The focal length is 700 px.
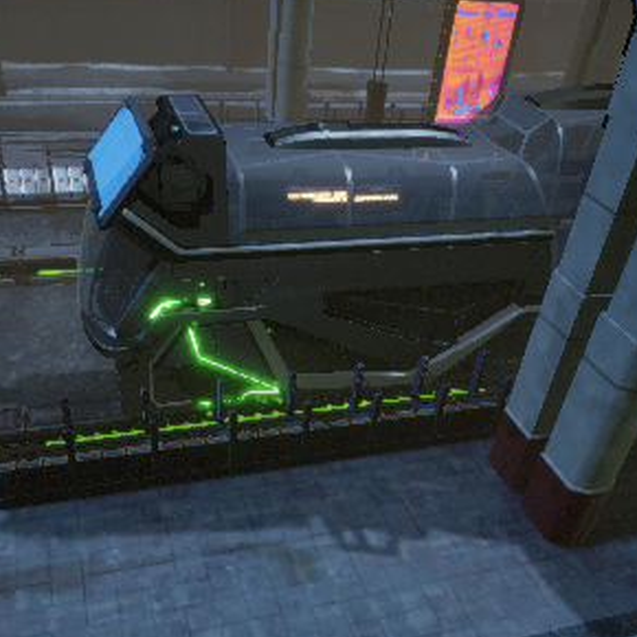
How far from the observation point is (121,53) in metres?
32.3

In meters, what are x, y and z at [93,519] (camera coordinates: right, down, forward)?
(-3.37, 3.03, 10.08)

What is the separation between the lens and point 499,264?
12521 millimetres

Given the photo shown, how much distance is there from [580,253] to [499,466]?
12.5 ft

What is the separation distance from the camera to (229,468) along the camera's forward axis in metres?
11.1

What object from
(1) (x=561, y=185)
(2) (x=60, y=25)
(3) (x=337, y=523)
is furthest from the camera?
(2) (x=60, y=25)

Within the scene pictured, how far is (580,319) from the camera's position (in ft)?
32.1

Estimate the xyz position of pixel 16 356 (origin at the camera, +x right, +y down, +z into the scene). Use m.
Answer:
(-6.57, 0.95, 15.36)

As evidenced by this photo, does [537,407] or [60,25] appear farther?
[60,25]

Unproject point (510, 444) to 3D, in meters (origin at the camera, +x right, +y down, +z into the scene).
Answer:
(3.12, 2.11, 11.25)

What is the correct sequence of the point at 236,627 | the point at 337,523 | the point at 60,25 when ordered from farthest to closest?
the point at 60,25 > the point at 337,523 > the point at 236,627

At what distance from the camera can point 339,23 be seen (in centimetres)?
3457

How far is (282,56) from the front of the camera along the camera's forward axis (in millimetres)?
21780

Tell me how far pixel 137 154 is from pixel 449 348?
6352 mm

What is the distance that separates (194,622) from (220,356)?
15.6ft

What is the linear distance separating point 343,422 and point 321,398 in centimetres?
203

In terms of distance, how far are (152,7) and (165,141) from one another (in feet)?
78.5

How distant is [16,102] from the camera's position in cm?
2671

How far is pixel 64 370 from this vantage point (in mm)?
15104

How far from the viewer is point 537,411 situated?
10610 millimetres

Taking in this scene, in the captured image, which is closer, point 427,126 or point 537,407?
point 537,407

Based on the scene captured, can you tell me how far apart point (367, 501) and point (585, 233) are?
16.4ft

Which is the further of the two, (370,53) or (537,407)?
(370,53)
